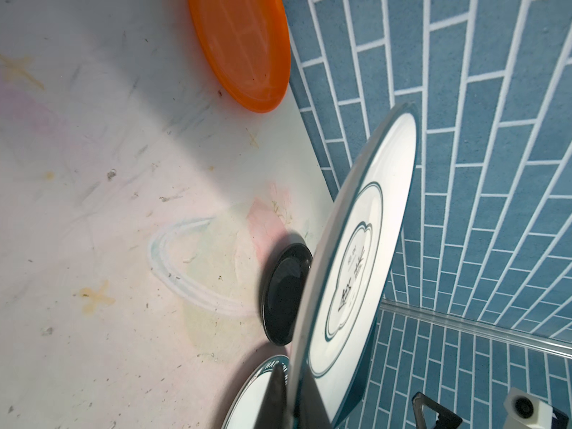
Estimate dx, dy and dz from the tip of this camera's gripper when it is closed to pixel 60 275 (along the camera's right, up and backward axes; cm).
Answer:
(-14.9, 2.1, -6.8)

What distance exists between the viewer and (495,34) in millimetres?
259

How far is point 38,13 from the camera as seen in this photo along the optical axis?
5.89 inches

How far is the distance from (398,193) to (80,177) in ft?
0.688

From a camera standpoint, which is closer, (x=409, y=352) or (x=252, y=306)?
(x=252, y=306)

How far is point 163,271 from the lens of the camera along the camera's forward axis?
0.708 feet

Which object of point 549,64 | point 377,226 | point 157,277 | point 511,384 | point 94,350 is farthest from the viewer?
point 511,384

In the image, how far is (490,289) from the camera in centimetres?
59.0

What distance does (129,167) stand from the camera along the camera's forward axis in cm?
18.8

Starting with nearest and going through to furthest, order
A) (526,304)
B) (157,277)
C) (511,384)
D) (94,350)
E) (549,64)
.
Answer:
(94,350) → (157,277) → (549,64) → (526,304) → (511,384)

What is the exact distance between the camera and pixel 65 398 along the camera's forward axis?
0.160 metres

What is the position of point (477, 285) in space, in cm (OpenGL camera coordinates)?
(49.4, -17.3, -59.8)

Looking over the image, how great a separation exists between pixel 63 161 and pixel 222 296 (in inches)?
7.13

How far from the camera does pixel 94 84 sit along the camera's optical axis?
16.9 centimetres

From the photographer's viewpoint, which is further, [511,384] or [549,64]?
[511,384]

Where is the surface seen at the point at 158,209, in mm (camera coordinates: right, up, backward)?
(-108, 3, -207)

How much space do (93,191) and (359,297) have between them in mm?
195

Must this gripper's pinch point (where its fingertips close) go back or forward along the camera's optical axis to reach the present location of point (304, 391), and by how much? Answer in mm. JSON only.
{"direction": "back", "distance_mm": 19}

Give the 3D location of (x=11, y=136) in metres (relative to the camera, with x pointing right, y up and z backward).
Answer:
(-0.153, 0.041, -0.140)

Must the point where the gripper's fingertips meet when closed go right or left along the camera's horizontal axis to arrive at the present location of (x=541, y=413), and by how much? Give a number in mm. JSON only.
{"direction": "right", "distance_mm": 274}

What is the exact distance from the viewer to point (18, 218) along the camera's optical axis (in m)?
0.142

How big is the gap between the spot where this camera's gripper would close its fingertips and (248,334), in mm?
249

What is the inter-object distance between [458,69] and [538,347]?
2.747 feet

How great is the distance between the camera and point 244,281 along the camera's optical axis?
30.5 centimetres

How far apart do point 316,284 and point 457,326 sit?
962mm

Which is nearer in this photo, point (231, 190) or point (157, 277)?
point (157, 277)

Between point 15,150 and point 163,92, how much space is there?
4.06 inches
